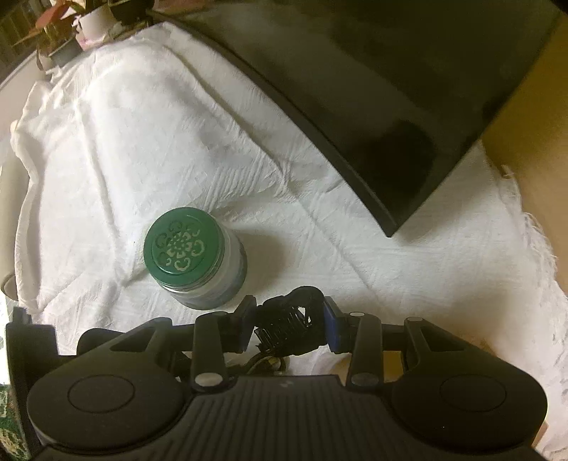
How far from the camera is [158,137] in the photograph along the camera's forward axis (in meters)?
0.296

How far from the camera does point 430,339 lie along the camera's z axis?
0.247 ft

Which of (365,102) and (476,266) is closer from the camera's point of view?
(365,102)

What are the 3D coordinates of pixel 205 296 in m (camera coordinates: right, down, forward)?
(-0.073, 0.048, 0.219)

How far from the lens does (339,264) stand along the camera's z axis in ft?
0.895

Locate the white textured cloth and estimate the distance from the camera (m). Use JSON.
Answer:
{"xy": [142, 142], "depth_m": 0.302}

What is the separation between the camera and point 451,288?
22.7 centimetres

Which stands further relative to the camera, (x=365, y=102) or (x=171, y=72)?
(x=171, y=72)

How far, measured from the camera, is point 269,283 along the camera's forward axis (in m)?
0.270

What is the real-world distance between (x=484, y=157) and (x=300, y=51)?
0.642ft

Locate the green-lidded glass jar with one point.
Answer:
[194, 257]

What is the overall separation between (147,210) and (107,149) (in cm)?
18.2

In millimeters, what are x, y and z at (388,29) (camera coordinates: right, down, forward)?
(50, -107, 94)

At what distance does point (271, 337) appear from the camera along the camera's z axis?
13.2 centimetres

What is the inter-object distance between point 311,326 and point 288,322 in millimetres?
12

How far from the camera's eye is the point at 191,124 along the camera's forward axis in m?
0.292

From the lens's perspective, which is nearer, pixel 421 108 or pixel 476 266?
pixel 421 108

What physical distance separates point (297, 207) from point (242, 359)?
0.568 ft

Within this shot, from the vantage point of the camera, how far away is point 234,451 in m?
0.035
